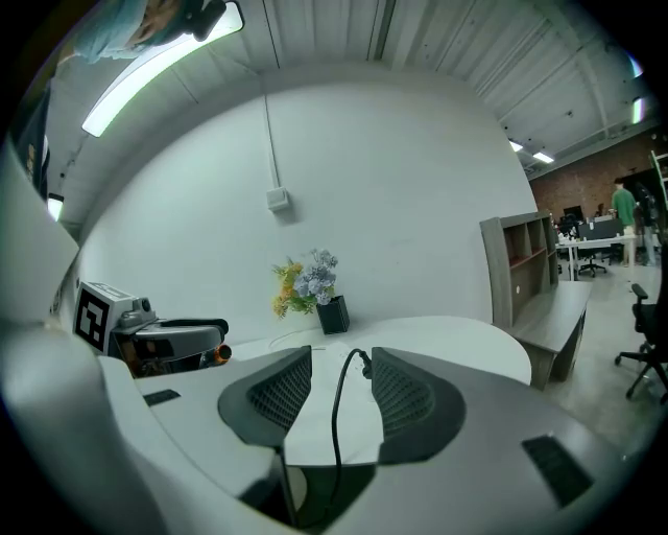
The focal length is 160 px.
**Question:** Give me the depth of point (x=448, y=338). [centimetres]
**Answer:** 33.8 cm.

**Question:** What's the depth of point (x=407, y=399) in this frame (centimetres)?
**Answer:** Its depth is about 6.2 cm.

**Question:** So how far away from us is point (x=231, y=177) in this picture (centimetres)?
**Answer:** About 65.3 cm.

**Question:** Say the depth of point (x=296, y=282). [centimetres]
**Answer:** 48.4 cm, roughly.

